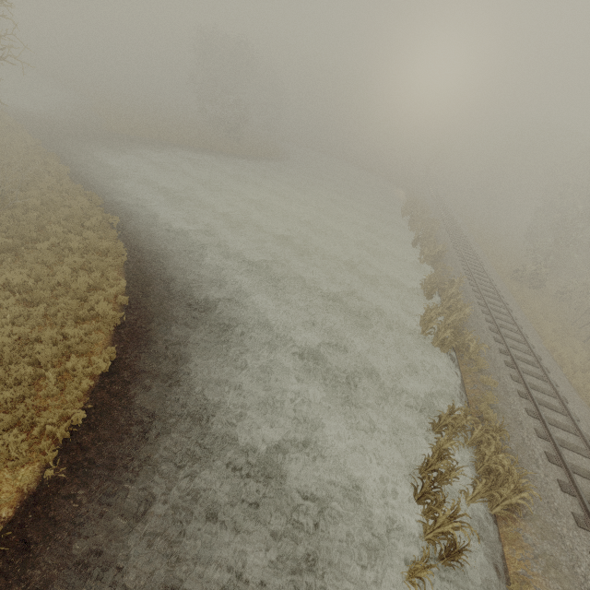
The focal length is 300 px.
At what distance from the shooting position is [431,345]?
15.4 metres

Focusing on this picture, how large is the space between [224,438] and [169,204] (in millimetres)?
17641

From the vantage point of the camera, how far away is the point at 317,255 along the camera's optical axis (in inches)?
825

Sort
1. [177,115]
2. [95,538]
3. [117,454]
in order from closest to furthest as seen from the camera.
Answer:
[95,538] < [117,454] < [177,115]

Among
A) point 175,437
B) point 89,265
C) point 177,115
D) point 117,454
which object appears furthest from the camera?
point 177,115

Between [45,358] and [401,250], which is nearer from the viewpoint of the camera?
[45,358]

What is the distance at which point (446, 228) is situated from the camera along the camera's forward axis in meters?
34.6

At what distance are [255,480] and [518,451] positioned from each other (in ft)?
30.3

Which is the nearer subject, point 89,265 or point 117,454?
point 117,454

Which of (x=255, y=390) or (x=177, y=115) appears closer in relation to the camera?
(x=255, y=390)

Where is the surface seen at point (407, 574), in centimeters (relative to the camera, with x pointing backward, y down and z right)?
(-709, 673, 269)

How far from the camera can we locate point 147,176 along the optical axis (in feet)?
79.0

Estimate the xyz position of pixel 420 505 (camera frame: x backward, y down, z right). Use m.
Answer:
(-8.70, 6.21, 3.71)

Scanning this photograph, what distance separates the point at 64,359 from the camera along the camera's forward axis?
912 centimetres

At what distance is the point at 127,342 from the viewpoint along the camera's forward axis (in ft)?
33.8
